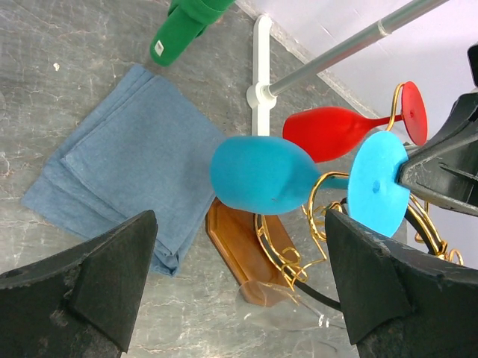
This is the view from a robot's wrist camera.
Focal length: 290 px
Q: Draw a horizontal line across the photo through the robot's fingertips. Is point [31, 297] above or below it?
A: below
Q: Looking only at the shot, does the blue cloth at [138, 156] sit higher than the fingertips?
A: yes
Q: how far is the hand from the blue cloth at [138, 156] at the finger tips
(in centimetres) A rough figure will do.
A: 29 cm
